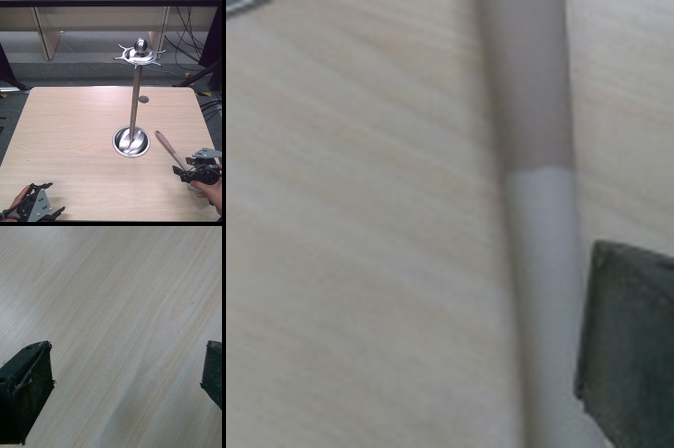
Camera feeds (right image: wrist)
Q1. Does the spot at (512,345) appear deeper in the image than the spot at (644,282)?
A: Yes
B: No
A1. A

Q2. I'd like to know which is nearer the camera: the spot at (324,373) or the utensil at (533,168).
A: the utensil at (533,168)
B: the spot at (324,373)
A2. B

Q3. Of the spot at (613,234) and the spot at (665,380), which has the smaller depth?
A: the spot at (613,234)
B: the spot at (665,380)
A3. B

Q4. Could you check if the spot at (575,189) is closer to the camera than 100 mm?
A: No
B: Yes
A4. A

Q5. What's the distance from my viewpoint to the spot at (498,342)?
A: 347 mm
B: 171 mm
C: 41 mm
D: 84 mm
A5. B

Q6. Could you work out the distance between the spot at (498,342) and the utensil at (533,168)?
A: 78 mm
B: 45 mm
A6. B

